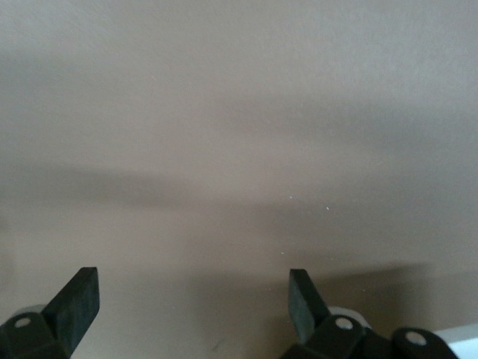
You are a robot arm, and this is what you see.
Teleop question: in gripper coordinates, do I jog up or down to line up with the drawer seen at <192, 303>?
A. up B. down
B.
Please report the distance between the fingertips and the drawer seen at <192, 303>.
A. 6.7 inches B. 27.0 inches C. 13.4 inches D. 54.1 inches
A.
